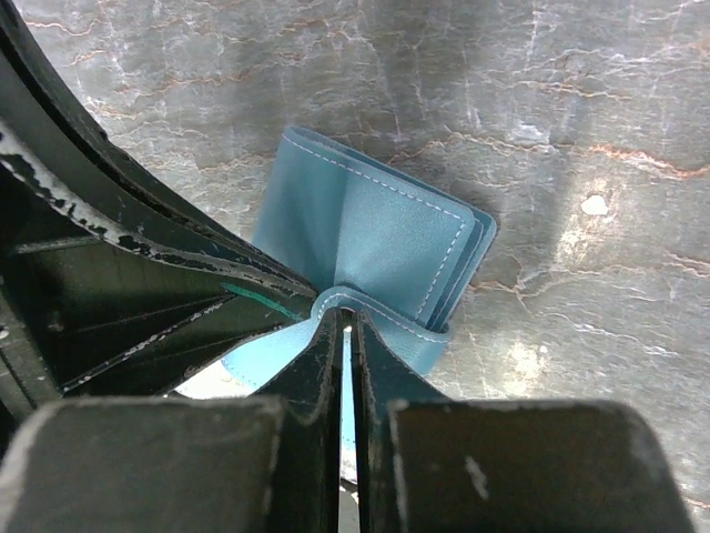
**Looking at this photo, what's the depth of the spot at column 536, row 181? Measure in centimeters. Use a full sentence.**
The spot at column 536, row 181 is at a depth of 13.7 cm.

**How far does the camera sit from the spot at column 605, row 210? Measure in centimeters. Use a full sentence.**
In camera coordinates, the spot at column 605, row 210 has a depth of 13.2 cm.

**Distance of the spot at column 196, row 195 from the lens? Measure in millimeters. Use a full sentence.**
The spot at column 196, row 195 lies at roughly 186 mm from the camera.

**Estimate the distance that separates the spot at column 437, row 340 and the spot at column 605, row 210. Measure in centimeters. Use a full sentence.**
The vector from the spot at column 437, row 340 to the spot at column 605, row 210 has a length of 6.6 cm.

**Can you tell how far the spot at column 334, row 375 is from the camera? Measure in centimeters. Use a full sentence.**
From where the picture was taken, the spot at column 334, row 375 is about 9.2 cm away.

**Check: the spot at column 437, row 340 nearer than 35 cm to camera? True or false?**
True.

